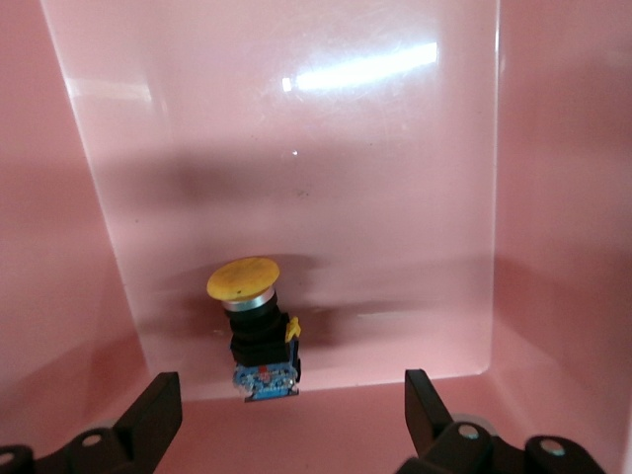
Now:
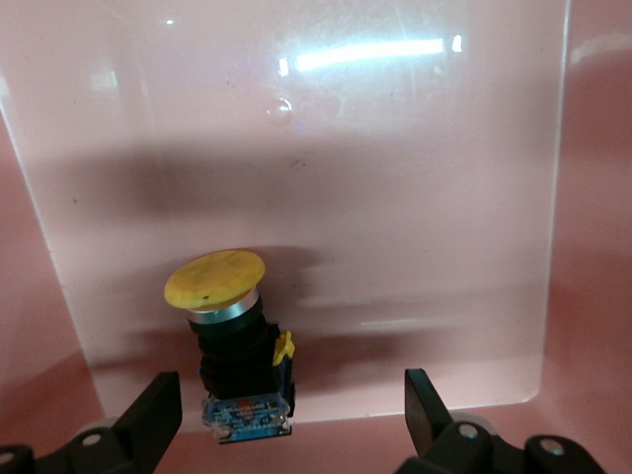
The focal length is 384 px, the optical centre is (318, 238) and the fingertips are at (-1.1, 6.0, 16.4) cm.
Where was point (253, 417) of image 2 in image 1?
[270, 380]
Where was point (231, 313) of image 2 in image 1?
[255, 304]
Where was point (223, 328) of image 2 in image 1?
[249, 314]
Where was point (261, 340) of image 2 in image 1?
[276, 324]
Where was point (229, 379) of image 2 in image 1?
[252, 352]
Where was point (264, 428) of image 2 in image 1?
[278, 389]
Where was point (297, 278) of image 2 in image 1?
[302, 278]
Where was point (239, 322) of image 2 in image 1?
[260, 310]
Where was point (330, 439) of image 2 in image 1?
[328, 400]
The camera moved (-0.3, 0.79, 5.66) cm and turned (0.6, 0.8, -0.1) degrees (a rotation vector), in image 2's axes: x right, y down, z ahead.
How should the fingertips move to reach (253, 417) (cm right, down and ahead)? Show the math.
In image 1: (270, 380)
Lens distortion: small
Without the rotation = (270, 380) rotated by (-0.6, -0.8, 0.1) degrees = (264, 385)
Parallax in y = 385 - 417 = -32 px
Pixels from centre = 385 - 238 = 147 px
Depth = (focal length * move down - pixels from centre * move ahead) / parallax = (384 * 0.79 - 147 * 5.66) / (-32) = (303.36 - 832.02) / (-32) = -528.66 / (-32) = 16.5 cm
Right of the camera = (x - centre x) * depth / focal length = (253 - 318) * 16.5 / 384 = -2.8 cm
Down from the camera = (y - centre y) * depth / focal length = (417 - 238) * 16.5 / 384 = 7.7 cm
From the fingertips = (right, down, depth) - fingertips = (-2.8, 7.7, 16.5) - (-1.1, 6.0, 16.4) = (-1.7, 1.7, 0.1) cm
If I closed now, would that point be between the fingertips? maybe
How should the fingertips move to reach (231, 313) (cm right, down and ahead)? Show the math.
In image 1: (255, 304)
Lens distortion: small
Without the rotation = (255, 304) rotated by (-0.6, -0.8, 0.1) degrees = (249, 308)
Parallax in x = 249 - 231 = 18 px
Pixels from centre = 249 - 318 = -69 px
Depth = (focal length * move right - pixels from centre * move ahead) / parallax = (384 * (-0.3) - (-69) * 5.66) / 18 = (-115.2 - (-390.54)) / 18 = 275.34 / 18 = 15.3 cm
Right of the camera = (x - centre x) * depth / focal length = (231 - 318) * 15.3 / 384 = -3.5 cm
Down from the camera = (y - centre y) * depth / focal length = (313 - 238) * 15.3 / 384 = 3.0 cm
From the fingertips = (right, down, depth) - fingertips = (-3.5, 3.0, 15.3) - (-1.1, 6.0, 16.4) = (-2.4, -3.0, -1.1) cm
If I closed now, would that point be between the fingertips? no
